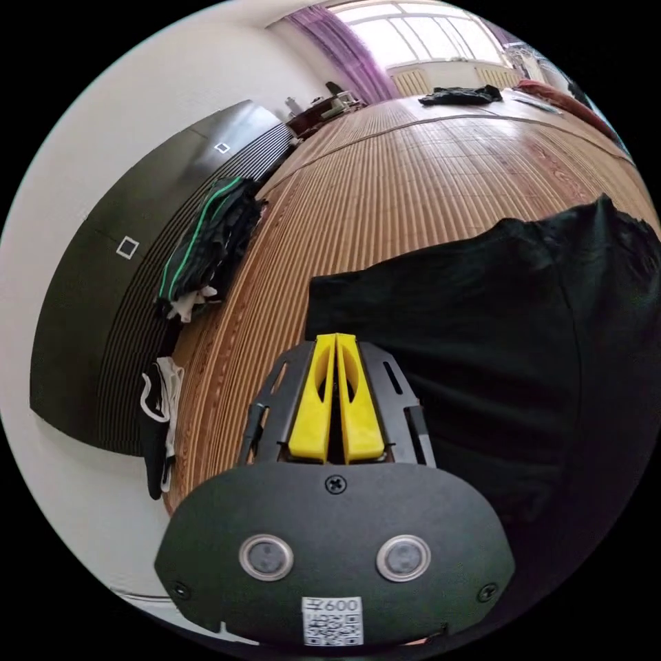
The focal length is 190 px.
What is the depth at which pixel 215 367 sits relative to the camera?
0.947 feet

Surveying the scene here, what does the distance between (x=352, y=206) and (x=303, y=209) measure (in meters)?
0.133

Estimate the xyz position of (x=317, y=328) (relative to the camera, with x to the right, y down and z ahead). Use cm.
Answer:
(-1.8, -0.7, 20.6)

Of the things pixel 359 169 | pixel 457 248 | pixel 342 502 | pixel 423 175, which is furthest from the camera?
pixel 359 169

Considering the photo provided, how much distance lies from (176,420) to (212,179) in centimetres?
105.0

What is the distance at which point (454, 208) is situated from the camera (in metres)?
0.172

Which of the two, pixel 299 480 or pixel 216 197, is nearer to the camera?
pixel 299 480

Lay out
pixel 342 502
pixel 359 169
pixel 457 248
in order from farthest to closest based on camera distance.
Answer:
pixel 359 169 → pixel 457 248 → pixel 342 502

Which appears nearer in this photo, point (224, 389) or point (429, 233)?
point (429, 233)

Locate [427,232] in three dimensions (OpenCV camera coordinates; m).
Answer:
(0.100, -0.111, 0.179)

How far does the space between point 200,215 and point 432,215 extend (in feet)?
1.409

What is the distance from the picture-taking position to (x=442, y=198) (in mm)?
185

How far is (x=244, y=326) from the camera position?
0.283m

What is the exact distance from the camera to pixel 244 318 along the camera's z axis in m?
0.292

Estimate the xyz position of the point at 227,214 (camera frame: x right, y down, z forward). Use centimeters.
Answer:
(-23.7, -26.7, 34.2)

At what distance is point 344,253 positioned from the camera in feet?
0.746

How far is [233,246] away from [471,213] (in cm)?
44.5

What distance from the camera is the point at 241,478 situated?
4.4cm

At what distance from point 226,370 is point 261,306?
11.1 centimetres

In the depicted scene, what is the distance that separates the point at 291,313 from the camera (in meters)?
0.234

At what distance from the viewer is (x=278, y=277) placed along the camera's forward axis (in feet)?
0.925

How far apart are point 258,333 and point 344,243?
0.167 meters

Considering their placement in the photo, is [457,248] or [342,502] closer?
[342,502]
